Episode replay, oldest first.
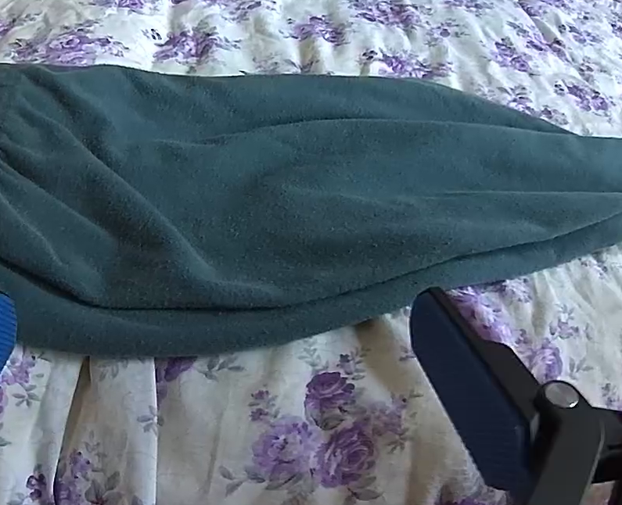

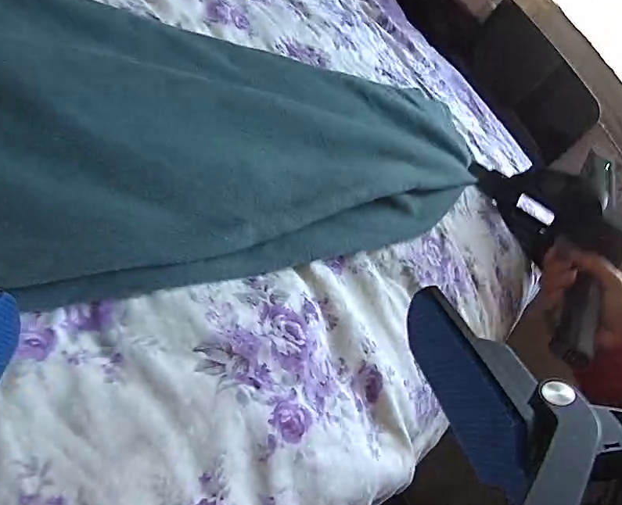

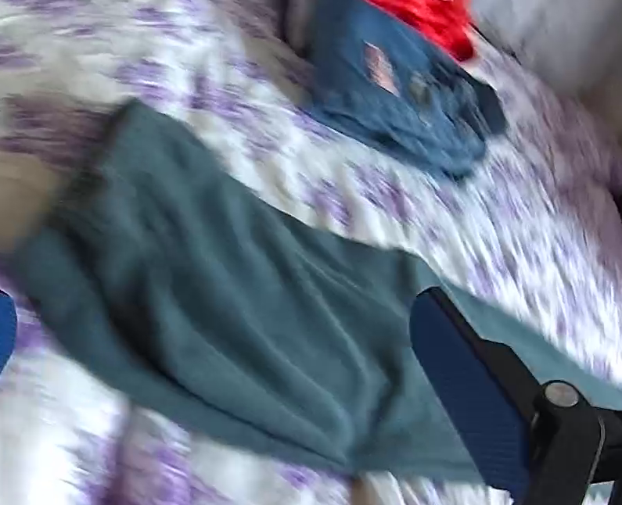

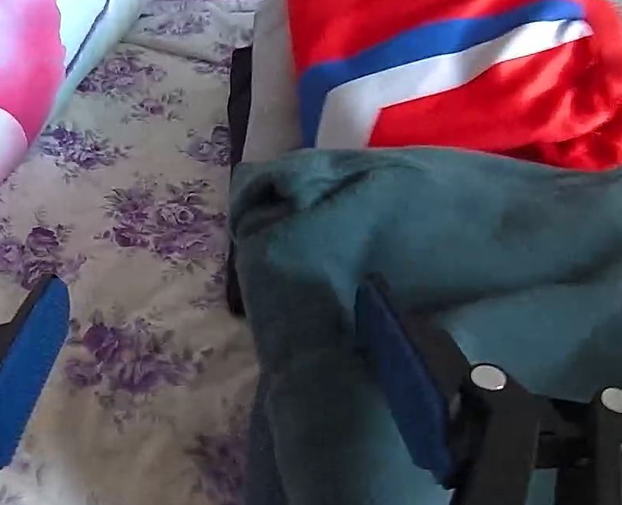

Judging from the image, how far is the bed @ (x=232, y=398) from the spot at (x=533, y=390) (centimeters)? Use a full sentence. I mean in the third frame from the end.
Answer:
The spot at (x=533, y=390) lies at a distance from the bed @ (x=232, y=398) of about 9.7 cm.
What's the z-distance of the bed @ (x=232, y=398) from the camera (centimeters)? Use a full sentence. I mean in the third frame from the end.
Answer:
The camera sees the bed @ (x=232, y=398) at a depth of 15.1 cm.
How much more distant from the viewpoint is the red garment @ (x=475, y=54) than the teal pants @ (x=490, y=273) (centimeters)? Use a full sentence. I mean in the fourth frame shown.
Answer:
The extra depth of the red garment @ (x=475, y=54) over the teal pants @ (x=490, y=273) is 8.5 cm.
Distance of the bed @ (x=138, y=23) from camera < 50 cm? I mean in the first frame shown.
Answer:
Yes.
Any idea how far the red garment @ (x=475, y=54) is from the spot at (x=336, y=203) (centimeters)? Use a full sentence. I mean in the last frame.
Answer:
The distance of the red garment @ (x=475, y=54) from the spot at (x=336, y=203) is about 14.2 cm.
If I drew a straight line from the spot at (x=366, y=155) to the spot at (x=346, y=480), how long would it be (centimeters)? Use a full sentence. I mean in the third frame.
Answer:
The distance separating the spot at (x=366, y=155) and the spot at (x=346, y=480) is roughly 30.2 cm.
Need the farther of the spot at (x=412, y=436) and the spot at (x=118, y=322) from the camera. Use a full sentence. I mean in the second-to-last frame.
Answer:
For the spot at (x=412, y=436) versus the spot at (x=118, y=322), the deeper object is the spot at (x=412, y=436).
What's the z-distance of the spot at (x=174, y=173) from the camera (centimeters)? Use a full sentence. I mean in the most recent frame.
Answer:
The distance from the camera to the spot at (x=174, y=173) is 29.3 cm.
